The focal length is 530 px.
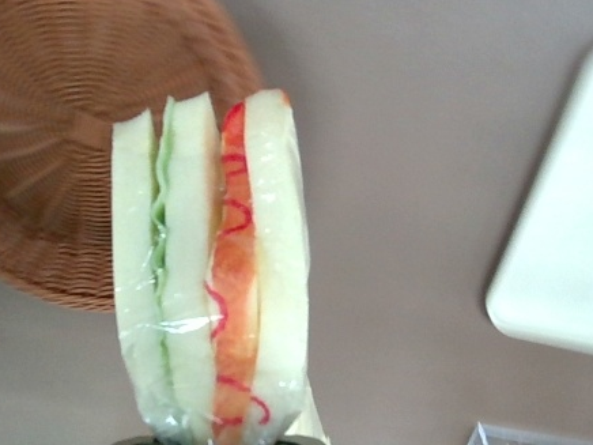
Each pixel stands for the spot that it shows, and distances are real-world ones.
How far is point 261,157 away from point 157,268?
3.6 centimetres

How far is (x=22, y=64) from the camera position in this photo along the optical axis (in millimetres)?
404

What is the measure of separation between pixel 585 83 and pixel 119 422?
54.9 cm

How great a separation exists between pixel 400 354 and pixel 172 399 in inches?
16.75

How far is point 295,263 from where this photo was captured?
0.120 m

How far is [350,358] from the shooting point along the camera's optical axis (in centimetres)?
51.5

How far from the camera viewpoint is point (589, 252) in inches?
17.85

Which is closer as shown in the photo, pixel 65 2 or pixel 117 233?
pixel 117 233

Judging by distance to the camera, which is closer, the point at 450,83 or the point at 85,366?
the point at 450,83

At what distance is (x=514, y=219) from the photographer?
449 millimetres

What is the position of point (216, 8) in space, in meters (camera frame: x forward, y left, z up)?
(0.340, 0.051, 0.137)

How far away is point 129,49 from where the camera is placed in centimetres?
39.3

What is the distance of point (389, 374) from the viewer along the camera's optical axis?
52.0 cm

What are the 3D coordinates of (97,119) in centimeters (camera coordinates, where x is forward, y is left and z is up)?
(41.6, 15.7, 8.1)

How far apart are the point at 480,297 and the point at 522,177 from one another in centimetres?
11.6

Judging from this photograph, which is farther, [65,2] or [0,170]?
[0,170]

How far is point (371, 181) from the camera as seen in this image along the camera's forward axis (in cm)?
44.2
